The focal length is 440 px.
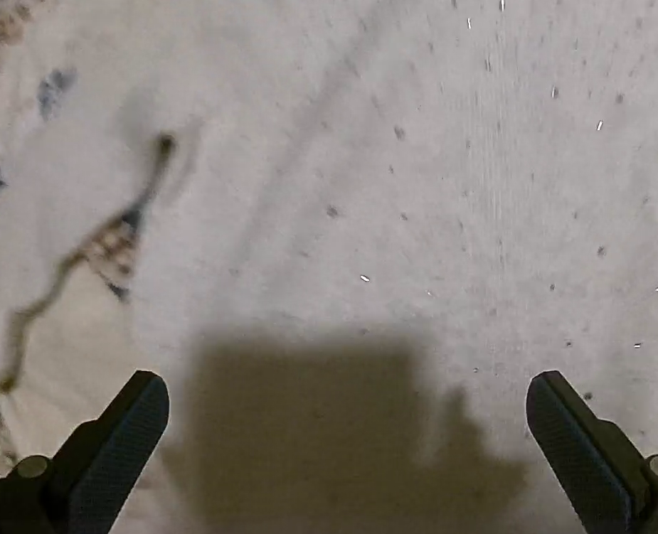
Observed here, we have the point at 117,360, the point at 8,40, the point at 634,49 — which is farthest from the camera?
the point at 8,40

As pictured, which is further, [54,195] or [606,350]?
[54,195]

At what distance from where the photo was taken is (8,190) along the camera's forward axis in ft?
1.021

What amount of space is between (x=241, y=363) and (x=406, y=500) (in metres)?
0.118

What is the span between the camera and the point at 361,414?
21.7 cm

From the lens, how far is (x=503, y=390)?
19.8 cm

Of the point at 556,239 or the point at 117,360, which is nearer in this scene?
the point at 556,239

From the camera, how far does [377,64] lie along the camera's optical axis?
0.225 m

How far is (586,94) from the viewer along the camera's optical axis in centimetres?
18.9

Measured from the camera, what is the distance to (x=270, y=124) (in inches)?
9.51

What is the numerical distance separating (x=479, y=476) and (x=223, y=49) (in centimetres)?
30.3

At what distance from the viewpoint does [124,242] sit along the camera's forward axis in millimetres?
268

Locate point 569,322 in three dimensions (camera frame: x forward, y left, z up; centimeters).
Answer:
(18.8, -11.7, -2.8)

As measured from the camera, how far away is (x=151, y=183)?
10.46 inches

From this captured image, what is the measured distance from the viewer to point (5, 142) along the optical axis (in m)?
0.325

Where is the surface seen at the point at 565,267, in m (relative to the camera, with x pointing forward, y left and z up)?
(0.190, -0.115, -0.001)

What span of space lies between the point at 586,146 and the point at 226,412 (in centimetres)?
24.5

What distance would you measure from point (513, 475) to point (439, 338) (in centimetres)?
8.5

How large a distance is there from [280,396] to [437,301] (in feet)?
0.322

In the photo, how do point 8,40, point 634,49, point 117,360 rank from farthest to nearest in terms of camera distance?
point 8,40 > point 117,360 > point 634,49

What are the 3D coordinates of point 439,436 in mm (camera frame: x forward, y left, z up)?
(206, -55, -87)

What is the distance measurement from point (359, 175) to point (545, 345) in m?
0.128

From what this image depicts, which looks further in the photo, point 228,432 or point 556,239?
point 228,432
